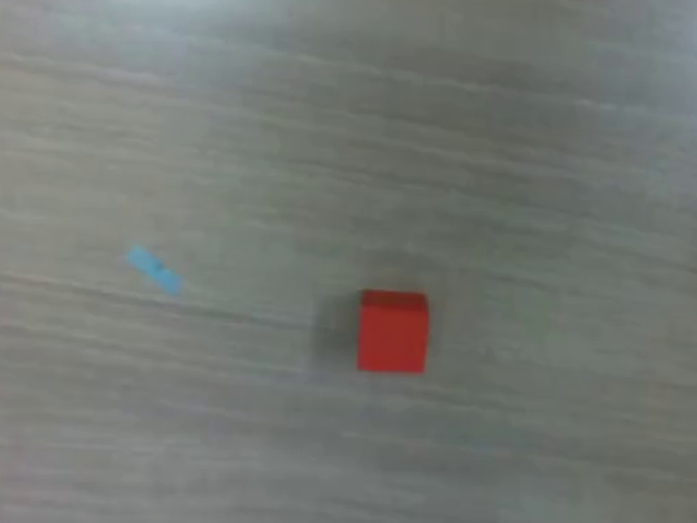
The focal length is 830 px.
i need the depth for the surface at 419,241
Answer: approximately 12.9 inches
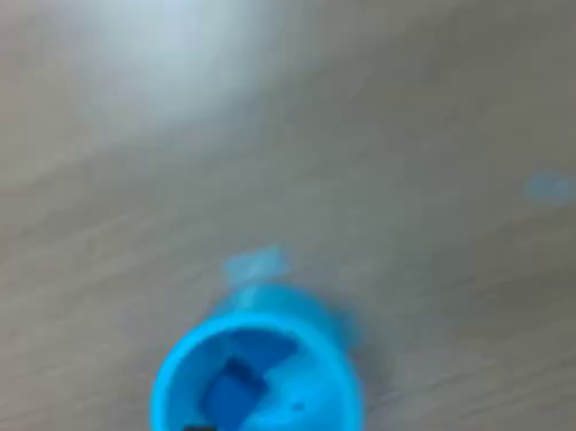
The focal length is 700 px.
i need the depth for the surface at 353,408
Answer: approximately 12.8 inches
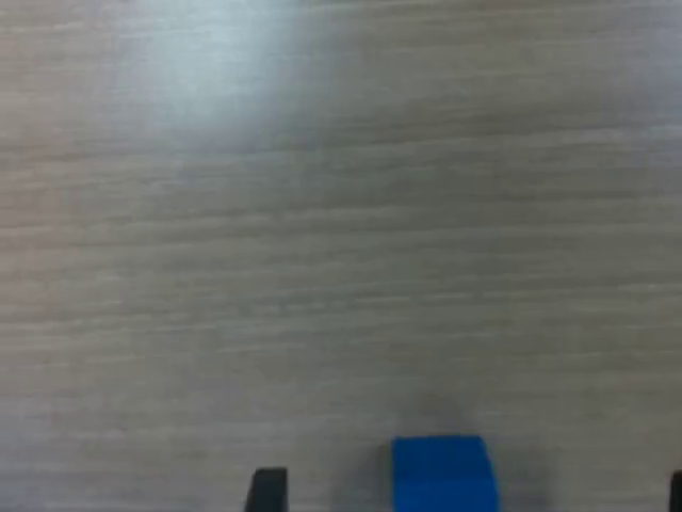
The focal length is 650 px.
i need the depth for the surface at 158,251
Answer: approximately 7.3 inches
